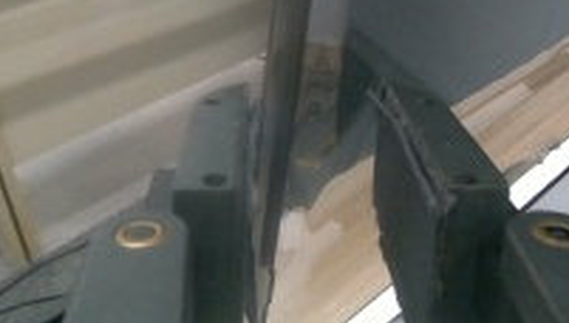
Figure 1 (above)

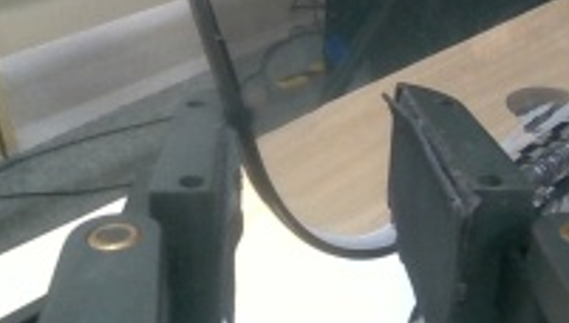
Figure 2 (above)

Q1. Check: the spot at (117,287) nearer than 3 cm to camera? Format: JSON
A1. {"value": false}

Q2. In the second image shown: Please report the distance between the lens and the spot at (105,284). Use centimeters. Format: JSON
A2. {"value_cm": 6.5}

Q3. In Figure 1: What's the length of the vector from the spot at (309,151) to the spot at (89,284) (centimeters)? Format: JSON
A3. {"value_cm": 4.5}

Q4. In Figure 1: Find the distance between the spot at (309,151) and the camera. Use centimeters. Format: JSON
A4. {"value_cm": 9.8}

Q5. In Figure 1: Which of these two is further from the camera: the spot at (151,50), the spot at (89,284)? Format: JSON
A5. {"value": "spot at (151,50)"}

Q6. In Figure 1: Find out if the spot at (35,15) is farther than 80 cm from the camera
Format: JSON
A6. {"value": true}

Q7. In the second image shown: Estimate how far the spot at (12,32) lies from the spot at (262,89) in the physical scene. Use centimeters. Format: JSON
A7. {"value_cm": 128.3}

